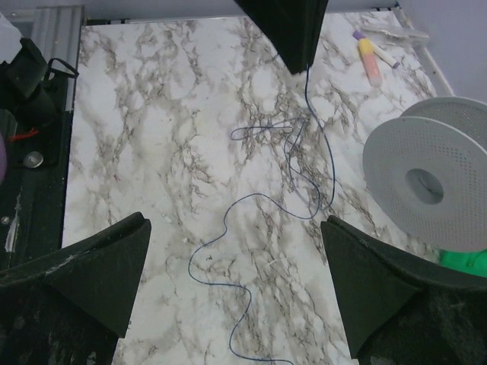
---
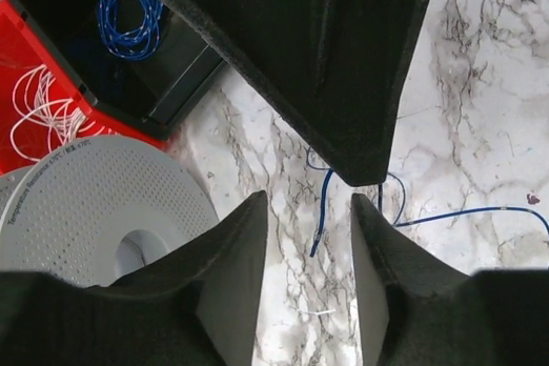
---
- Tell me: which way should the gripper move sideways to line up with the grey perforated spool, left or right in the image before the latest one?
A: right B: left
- A
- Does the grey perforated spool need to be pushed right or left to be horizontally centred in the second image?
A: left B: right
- B
